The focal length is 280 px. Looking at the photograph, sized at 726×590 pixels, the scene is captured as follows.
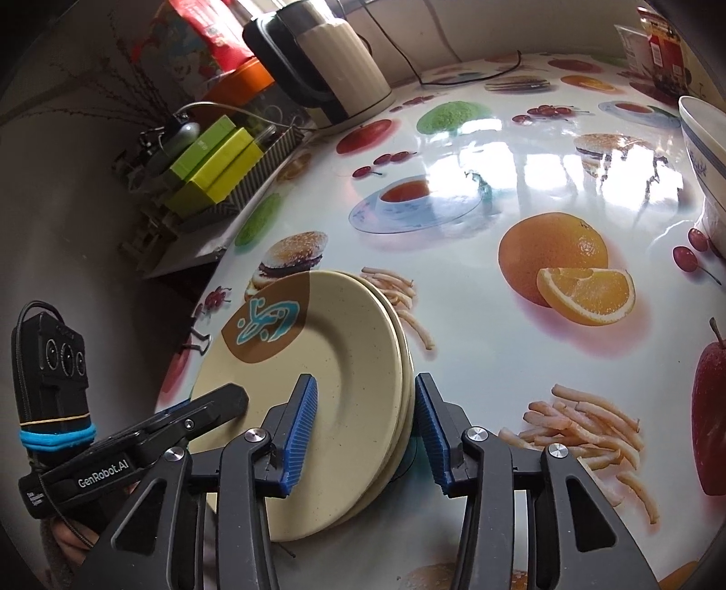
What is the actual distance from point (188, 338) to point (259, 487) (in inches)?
11.35

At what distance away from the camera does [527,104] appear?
197 mm

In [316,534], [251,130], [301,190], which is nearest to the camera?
[316,534]

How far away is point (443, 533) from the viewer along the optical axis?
8.6 centimetres

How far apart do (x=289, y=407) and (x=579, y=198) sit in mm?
196

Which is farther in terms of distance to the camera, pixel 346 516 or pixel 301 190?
pixel 301 190

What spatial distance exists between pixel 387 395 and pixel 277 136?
0.560 m

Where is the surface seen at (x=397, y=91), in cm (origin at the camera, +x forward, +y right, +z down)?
(38.6, 6.2, -38.7)

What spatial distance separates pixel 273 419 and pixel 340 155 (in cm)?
32.6

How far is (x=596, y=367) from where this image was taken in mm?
87

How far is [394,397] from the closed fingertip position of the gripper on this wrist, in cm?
3.1

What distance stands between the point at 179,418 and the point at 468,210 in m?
0.212

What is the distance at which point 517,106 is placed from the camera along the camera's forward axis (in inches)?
7.98

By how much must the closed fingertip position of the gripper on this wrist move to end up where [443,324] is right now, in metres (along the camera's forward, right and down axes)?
(0.009, 0.040, -0.029)

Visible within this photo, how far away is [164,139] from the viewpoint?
36.3 centimetres

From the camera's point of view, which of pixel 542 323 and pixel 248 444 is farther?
pixel 542 323

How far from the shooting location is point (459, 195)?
0.177 m

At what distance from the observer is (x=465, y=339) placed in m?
0.128

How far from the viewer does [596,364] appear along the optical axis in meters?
0.087

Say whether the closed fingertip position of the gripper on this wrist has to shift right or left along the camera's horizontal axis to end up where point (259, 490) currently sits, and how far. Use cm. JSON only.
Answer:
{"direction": "left", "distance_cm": 3.1}

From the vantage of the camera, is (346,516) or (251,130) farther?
(251,130)

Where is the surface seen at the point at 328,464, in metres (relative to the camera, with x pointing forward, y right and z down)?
(0.104, -0.015, 0.065)

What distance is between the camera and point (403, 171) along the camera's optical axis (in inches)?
8.95

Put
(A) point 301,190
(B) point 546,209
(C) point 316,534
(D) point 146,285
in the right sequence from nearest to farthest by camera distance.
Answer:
1. (C) point 316,534
2. (B) point 546,209
3. (A) point 301,190
4. (D) point 146,285

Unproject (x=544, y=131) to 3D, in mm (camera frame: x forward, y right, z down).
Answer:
(167, 157, -153)

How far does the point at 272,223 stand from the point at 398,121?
0.668 feet

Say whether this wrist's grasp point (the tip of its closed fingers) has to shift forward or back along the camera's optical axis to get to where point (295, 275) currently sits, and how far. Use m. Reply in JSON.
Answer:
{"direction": "forward", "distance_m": 0.037}
